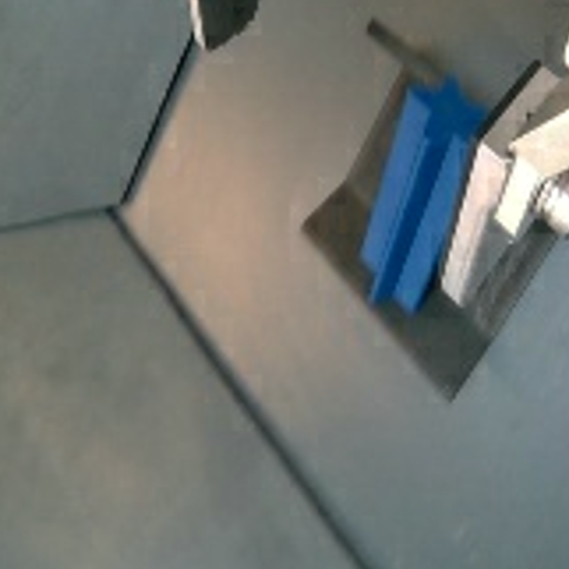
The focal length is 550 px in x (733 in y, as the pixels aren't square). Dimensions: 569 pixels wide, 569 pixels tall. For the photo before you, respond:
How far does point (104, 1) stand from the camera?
1.306 feet

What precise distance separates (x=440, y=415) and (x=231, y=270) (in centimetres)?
17.1

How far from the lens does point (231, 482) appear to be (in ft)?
1.300

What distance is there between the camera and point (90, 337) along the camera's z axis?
0.435m

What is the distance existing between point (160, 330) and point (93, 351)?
5.1cm

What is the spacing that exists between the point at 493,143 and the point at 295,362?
0.304 meters

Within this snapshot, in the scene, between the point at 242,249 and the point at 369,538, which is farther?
the point at 242,249

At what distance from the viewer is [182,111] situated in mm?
433

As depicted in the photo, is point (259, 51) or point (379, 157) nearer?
point (379, 157)

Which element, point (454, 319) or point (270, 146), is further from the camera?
point (270, 146)

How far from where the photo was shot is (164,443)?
1.330ft

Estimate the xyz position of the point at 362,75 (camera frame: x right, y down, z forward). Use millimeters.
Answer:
(52, -104, 356)

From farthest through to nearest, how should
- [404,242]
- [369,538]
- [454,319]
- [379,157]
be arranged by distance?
[369,538], [379,157], [454,319], [404,242]

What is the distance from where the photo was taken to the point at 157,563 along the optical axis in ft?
1.236

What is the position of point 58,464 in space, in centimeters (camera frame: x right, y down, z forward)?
(-15.8, 9.4, 40.0)

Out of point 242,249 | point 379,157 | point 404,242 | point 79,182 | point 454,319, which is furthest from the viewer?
point 79,182

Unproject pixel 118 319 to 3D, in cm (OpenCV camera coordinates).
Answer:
(-13.0, 2.0, 44.0)

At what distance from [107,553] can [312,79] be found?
276mm

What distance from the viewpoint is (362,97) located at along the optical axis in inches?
14.07

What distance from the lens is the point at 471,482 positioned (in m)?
0.342

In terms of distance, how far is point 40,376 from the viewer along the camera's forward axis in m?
0.423

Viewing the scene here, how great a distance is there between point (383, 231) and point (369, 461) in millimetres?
130

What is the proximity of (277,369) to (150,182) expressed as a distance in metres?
0.159
